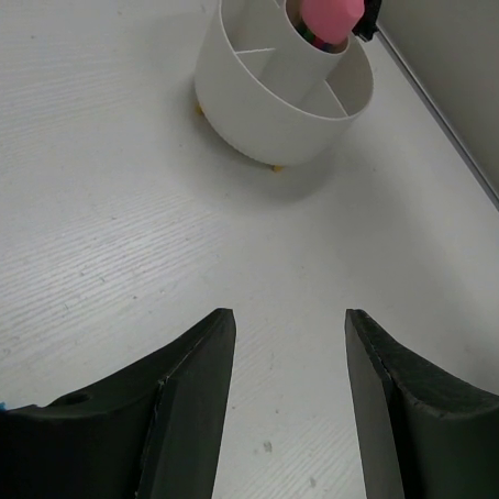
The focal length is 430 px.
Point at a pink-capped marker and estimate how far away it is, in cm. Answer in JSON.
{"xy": [330, 19], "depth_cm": 31.6}
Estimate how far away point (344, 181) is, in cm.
46.5
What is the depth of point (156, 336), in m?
0.31
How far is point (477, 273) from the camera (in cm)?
52.8
